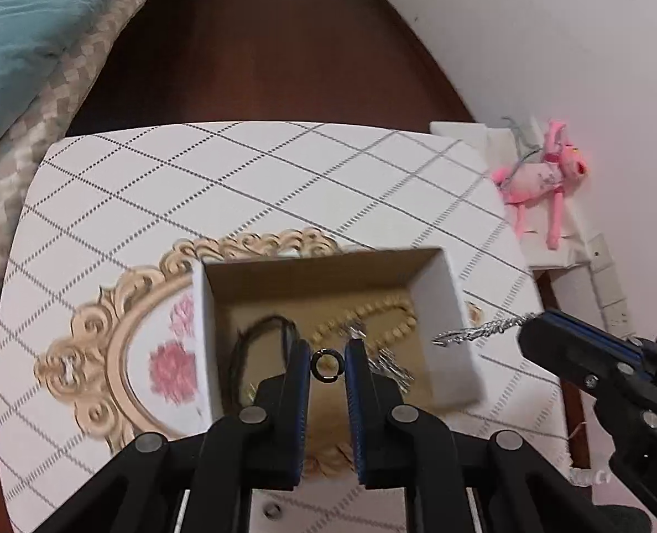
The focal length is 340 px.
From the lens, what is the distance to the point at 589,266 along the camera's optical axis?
67.3cm

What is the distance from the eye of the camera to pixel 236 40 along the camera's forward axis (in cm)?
112.7

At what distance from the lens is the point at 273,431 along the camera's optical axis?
0.079m

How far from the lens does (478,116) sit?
1019 mm

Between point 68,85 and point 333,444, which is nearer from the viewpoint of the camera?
point 333,444

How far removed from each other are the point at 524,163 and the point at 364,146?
575mm

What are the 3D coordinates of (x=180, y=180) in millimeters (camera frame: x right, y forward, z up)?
(-144, 301, 83)

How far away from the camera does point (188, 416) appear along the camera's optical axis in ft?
0.725

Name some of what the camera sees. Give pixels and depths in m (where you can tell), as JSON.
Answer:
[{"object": "small dark ring", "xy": [325, 364]}, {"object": "open white box", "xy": [454, 305], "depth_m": 0.233}]

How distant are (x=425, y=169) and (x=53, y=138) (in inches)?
19.29

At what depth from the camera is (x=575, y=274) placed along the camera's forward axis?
718mm

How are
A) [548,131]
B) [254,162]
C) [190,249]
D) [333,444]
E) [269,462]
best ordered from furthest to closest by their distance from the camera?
[548,131], [254,162], [190,249], [333,444], [269,462]

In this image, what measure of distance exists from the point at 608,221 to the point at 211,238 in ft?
2.736

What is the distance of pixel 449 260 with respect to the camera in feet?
0.782

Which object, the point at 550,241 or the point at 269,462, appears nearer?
the point at 269,462

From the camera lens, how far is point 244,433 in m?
0.072

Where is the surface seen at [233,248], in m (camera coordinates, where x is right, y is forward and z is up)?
(-0.082, 0.284, 0.015)

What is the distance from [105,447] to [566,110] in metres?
1.069
